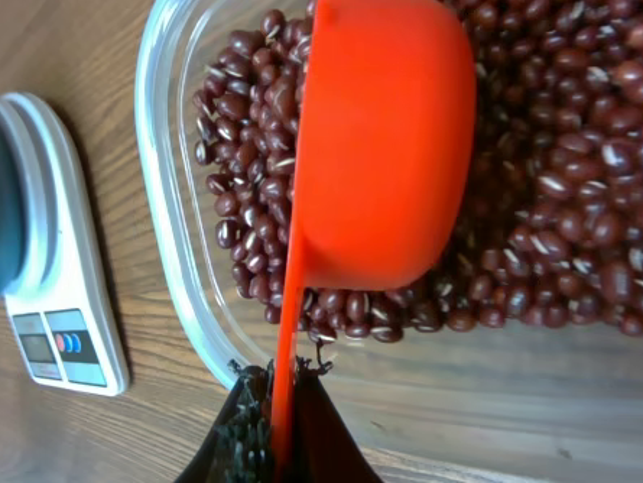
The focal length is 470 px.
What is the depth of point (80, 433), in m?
0.380
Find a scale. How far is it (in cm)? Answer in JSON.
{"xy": [58, 308], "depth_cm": 32.1}
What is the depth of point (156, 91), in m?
0.128
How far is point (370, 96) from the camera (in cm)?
8.5
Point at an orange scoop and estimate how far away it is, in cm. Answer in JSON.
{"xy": [386, 130], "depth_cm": 8.5}
